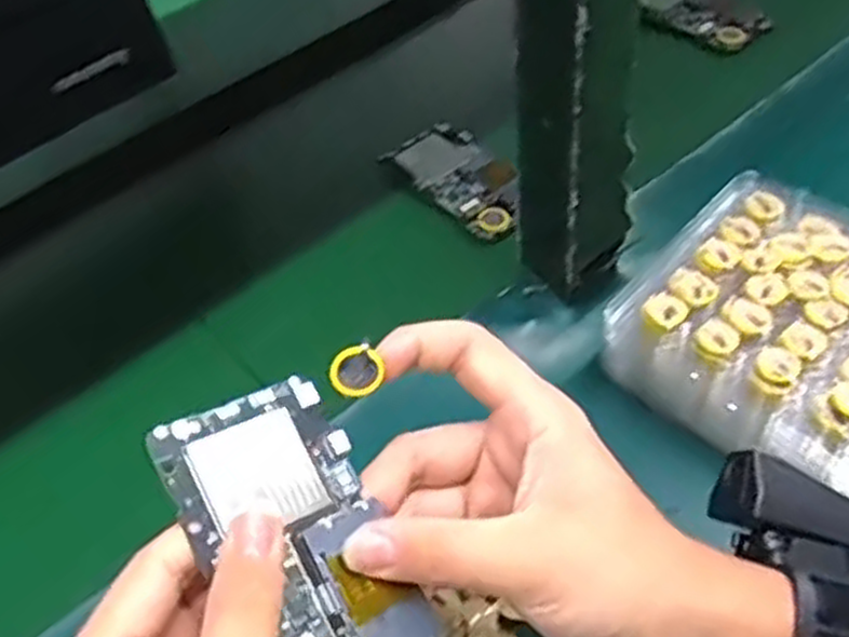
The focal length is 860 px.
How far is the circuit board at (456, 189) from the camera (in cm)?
61.9
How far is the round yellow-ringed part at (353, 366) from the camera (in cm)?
32.1
